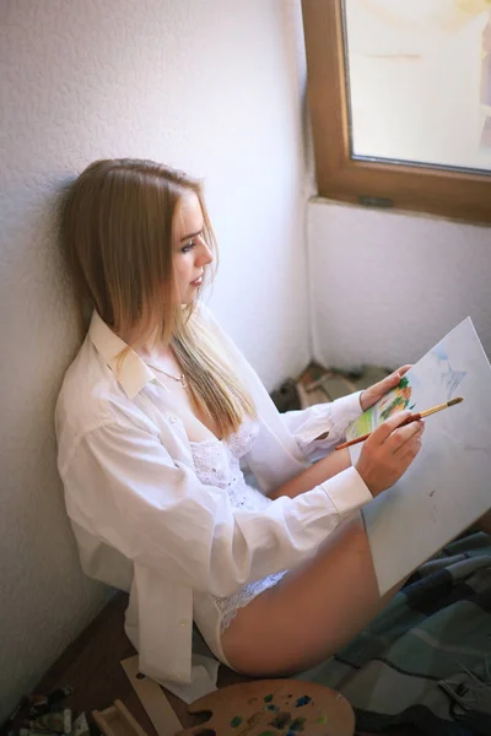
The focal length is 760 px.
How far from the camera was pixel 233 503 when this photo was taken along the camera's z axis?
134 cm

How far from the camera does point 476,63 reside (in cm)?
153

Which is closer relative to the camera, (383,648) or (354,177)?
(383,648)

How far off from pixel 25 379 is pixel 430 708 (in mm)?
801

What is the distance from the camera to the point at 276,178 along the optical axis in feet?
5.68

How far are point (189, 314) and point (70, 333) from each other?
0.66ft

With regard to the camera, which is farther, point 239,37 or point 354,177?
point 354,177

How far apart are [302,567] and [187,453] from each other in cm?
29

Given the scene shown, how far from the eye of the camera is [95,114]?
3.82 feet

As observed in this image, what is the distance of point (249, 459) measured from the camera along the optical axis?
4.98 feet

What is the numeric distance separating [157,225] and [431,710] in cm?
85

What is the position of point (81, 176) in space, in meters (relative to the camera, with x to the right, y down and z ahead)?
(-0.24, -0.28, 1.12)

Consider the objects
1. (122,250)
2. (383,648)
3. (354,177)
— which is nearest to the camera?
(122,250)

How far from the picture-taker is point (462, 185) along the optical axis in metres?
1.67

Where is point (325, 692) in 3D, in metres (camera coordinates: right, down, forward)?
(0.13, 0.51, 1.21)

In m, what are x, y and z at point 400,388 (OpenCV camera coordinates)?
(0.28, 0.04, 1.39)

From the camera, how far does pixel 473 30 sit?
149 centimetres

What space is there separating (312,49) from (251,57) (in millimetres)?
185

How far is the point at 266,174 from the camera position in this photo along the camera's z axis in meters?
1.69

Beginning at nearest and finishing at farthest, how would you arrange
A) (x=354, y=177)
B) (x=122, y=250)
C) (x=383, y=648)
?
(x=122, y=250) → (x=383, y=648) → (x=354, y=177)

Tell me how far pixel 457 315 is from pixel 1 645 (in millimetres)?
1216

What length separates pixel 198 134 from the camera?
143 centimetres

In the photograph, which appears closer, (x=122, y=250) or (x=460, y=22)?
(x=122, y=250)
